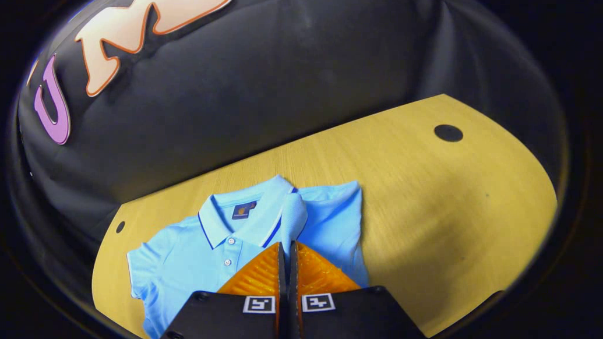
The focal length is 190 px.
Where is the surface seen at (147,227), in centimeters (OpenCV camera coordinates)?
(-33.2, 15.1, 28.4)

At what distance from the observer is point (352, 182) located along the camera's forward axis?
231 millimetres

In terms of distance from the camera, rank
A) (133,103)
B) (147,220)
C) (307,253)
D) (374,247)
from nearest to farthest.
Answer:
(307,253) → (374,247) → (133,103) → (147,220)

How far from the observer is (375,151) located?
0.913ft

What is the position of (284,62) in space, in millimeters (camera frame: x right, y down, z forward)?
(-24, -198, 258)

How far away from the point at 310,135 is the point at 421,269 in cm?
32.1

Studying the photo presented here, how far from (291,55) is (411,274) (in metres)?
0.370

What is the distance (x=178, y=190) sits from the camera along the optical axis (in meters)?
0.357

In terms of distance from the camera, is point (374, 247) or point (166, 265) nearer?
point (374, 247)

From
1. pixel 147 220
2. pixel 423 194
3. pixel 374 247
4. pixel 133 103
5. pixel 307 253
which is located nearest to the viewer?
pixel 307 253

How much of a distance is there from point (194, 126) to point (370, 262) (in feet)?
1.174

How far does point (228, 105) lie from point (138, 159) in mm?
265

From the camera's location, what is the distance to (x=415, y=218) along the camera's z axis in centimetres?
17.5

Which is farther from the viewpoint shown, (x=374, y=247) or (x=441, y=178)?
(x=441, y=178)

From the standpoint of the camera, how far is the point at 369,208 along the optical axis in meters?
0.208

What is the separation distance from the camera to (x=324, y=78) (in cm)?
29.1

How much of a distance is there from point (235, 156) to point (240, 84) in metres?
0.164

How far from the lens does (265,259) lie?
0.361 feet

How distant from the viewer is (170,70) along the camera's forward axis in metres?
0.211

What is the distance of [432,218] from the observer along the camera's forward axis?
6.51 inches

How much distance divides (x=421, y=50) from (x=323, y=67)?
0.274m

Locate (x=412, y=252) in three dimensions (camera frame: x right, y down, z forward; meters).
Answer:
(0.114, 0.096, 0.148)
